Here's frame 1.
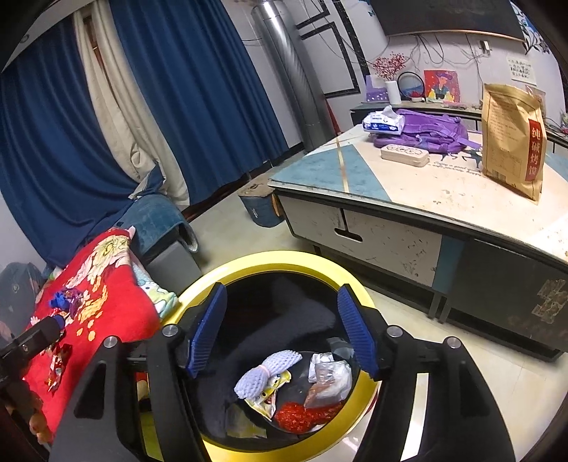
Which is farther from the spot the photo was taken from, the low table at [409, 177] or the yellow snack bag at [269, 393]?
low table

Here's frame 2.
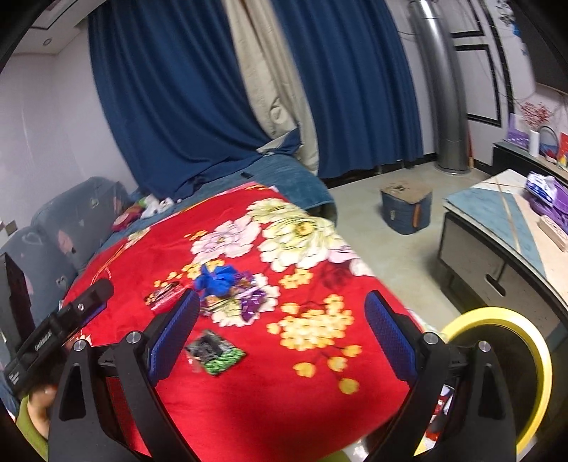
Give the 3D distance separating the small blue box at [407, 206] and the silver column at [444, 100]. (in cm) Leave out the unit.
136

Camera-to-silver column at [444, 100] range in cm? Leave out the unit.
129

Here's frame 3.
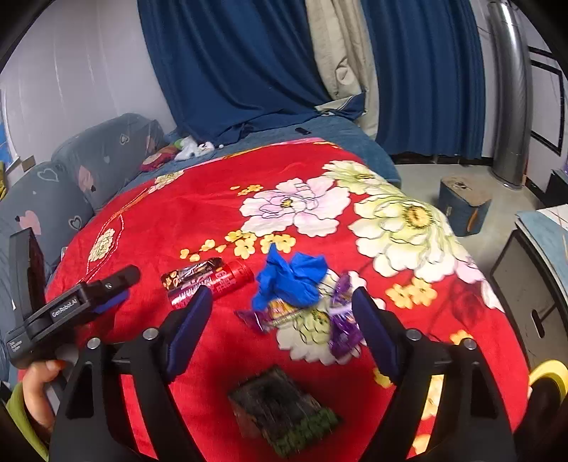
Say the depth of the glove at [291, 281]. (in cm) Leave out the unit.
18

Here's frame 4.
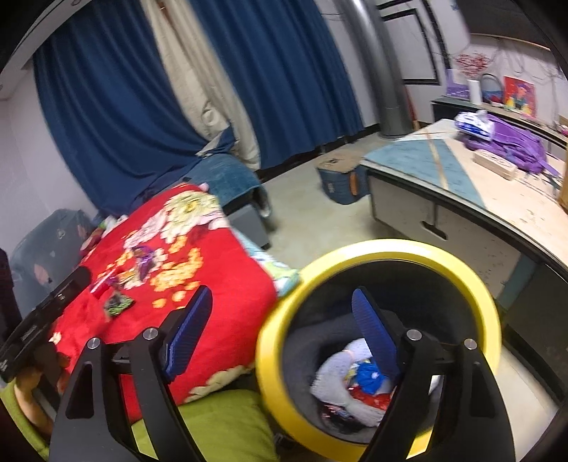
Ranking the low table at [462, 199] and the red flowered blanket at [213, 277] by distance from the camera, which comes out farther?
low table

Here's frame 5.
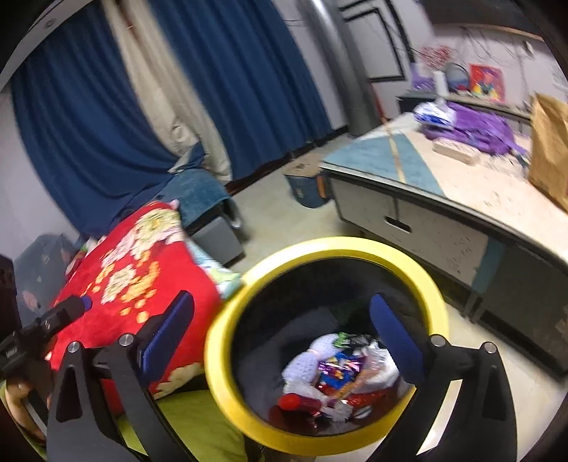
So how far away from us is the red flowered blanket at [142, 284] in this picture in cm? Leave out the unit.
29

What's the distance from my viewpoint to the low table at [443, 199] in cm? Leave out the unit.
39

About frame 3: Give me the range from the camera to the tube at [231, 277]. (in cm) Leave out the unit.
22

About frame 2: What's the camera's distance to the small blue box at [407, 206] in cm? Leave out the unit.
106

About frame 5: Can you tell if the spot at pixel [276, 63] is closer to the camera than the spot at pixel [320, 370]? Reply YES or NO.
NO

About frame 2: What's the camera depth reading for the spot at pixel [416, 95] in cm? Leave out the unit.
152

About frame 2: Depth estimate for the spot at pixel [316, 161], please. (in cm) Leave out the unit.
182

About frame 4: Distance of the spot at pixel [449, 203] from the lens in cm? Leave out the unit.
43

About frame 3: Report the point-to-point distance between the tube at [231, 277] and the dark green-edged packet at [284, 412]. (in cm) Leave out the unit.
14

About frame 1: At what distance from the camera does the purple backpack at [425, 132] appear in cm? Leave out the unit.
58

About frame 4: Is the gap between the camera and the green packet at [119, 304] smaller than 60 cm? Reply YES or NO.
YES

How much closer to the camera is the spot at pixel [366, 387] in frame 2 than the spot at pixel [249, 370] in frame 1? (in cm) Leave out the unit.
20

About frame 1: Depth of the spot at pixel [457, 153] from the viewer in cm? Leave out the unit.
50

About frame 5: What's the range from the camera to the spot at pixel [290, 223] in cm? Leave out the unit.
133

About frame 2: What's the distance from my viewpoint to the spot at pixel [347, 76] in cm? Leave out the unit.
140

